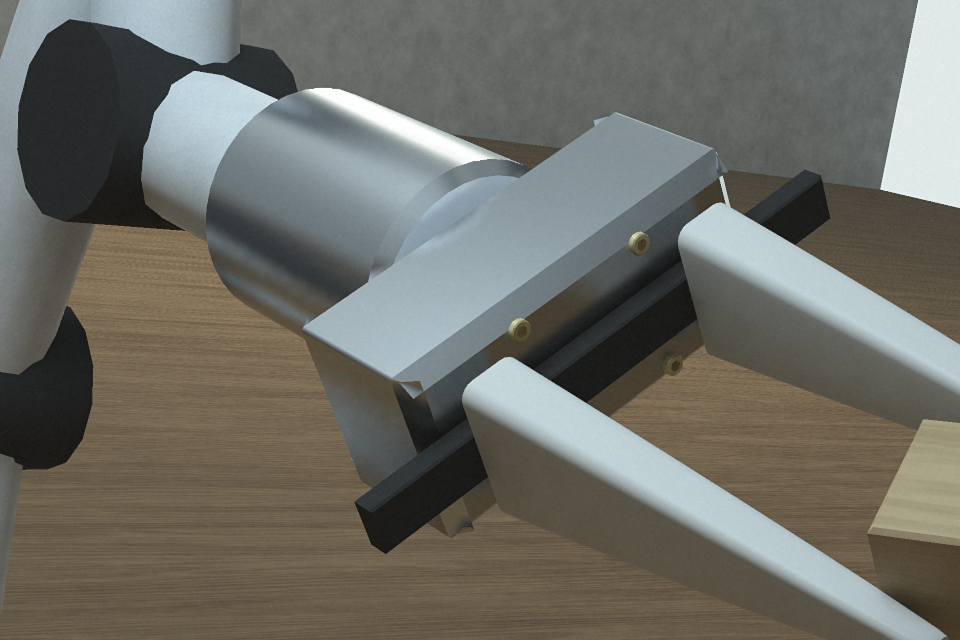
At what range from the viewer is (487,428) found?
1.428 feet

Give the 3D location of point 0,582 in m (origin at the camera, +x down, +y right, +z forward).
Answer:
(0.081, -0.148, 0.680)

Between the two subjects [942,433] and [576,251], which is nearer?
[942,433]

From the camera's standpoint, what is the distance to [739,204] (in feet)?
15.108

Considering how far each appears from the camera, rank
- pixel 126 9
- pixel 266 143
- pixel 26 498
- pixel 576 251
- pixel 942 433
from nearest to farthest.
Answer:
pixel 942 433, pixel 576 251, pixel 266 143, pixel 126 9, pixel 26 498

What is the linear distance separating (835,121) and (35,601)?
5150 mm

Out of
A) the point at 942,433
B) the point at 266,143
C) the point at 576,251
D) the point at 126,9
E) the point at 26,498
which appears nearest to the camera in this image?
the point at 942,433

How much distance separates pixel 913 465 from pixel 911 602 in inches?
0.93

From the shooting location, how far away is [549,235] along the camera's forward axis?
18.24 inches

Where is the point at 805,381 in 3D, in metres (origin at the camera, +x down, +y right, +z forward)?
(0.013, 0.067, 0.451)

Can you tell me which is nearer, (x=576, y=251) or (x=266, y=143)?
(x=576, y=251)

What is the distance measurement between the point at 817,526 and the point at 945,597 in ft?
3.890

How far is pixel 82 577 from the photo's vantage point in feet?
3.648

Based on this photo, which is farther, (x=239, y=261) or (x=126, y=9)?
(x=126, y=9)

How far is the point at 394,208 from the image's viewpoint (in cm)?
47.8

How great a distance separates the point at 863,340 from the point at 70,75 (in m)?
0.247

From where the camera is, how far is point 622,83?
5551mm

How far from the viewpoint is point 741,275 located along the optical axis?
1.471 ft

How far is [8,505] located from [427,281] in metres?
0.259

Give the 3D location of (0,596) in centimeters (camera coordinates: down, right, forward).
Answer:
(8.6, -14.9, 68.2)

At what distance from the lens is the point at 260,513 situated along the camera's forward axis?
130.5 centimetres

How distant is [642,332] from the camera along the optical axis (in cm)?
46.3

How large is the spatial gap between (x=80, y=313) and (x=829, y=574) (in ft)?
5.104
